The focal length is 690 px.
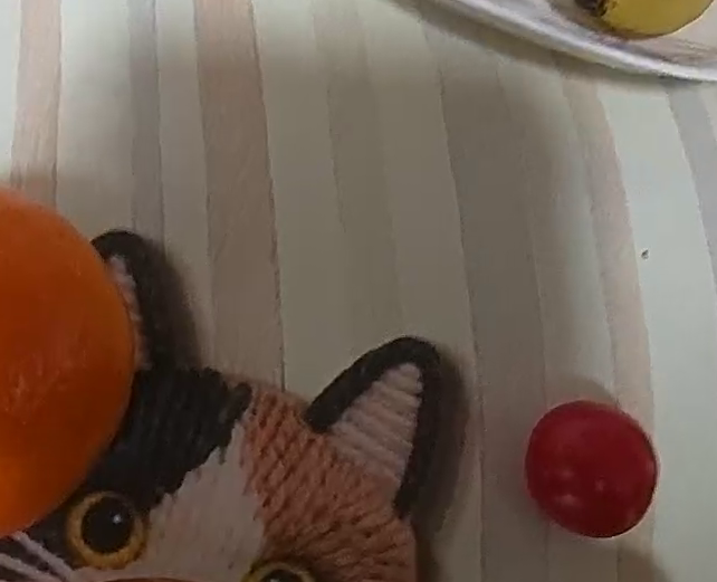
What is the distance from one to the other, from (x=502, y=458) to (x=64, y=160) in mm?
117

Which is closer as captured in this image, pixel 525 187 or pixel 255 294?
pixel 255 294

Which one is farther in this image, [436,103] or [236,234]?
[436,103]

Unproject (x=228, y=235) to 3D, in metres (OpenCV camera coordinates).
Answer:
(-0.027, -0.012, 0.147)

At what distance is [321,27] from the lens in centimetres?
16.7

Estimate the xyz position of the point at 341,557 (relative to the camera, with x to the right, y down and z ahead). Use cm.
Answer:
(-0.2, 5.4, 13.4)

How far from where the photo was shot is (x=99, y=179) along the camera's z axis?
0.472 feet

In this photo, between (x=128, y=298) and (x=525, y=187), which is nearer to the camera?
(x=128, y=298)

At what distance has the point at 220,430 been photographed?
0.135m

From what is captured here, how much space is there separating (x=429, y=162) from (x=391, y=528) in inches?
3.31

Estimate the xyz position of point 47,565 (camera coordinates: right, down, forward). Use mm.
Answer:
(-62, 55, 120)

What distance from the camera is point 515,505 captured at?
146mm

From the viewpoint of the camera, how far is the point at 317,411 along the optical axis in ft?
0.461

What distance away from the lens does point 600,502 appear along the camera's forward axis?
13.0 cm

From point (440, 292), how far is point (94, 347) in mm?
80

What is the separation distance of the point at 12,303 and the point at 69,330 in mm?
10

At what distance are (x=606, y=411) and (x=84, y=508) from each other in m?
0.112

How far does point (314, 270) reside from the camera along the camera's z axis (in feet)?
0.487

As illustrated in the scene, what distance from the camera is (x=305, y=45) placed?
0.539ft

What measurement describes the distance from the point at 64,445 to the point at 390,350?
0.245ft

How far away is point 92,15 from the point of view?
15.6 cm
